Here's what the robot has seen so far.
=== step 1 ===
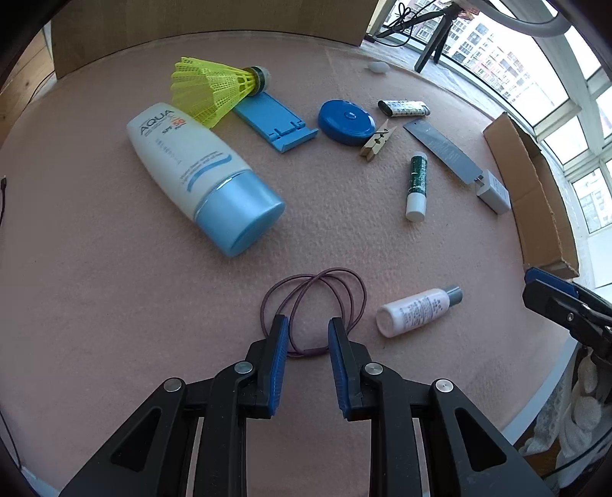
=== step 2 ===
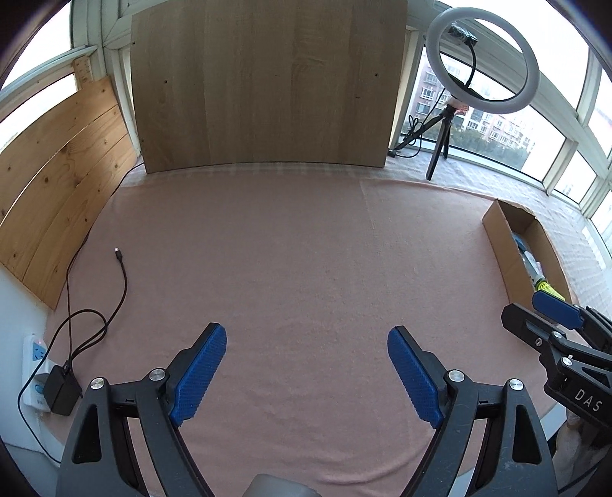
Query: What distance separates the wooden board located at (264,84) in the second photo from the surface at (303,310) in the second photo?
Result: Estimated: 15.7 inches.
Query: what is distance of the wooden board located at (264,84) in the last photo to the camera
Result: 13.4 inches from the camera.
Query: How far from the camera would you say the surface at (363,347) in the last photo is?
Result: 10.0 inches or so.
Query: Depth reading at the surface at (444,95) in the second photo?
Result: Looks like 16.3 inches.
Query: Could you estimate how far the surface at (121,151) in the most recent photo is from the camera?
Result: Maybe 15.8 inches.
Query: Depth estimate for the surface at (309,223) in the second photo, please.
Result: 14.2 inches or so.
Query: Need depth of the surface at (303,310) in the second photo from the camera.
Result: Somewhere near 10.9 inches.
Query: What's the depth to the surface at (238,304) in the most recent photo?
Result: It's 10.8 inches away.
